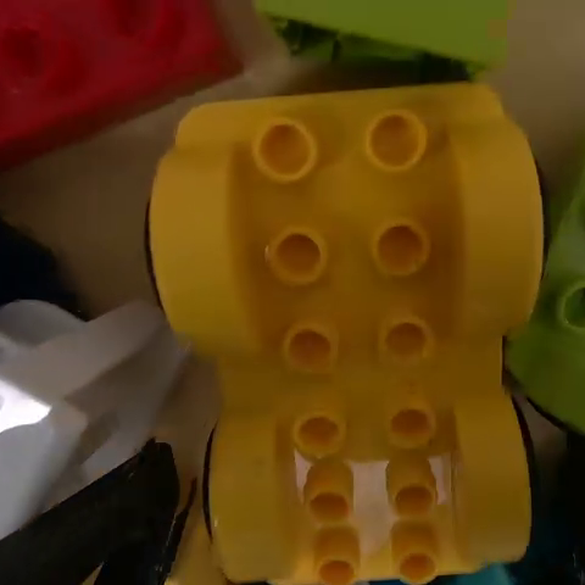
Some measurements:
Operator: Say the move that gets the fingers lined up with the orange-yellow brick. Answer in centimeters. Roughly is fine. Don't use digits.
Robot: Zero centimetres to the left, five centimetres up
